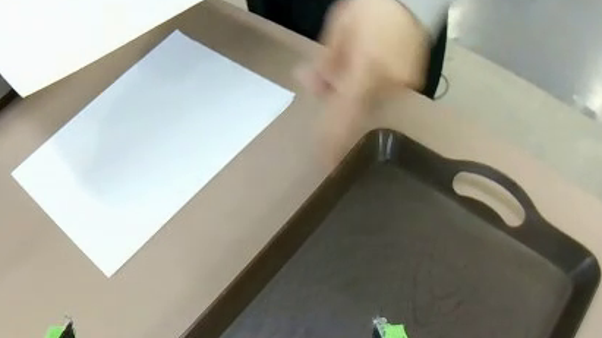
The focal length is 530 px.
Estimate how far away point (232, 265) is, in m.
0.517
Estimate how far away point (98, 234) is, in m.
0.560
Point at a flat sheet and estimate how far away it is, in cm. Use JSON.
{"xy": [154, 144], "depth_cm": 61.6}
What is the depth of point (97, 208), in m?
0.580
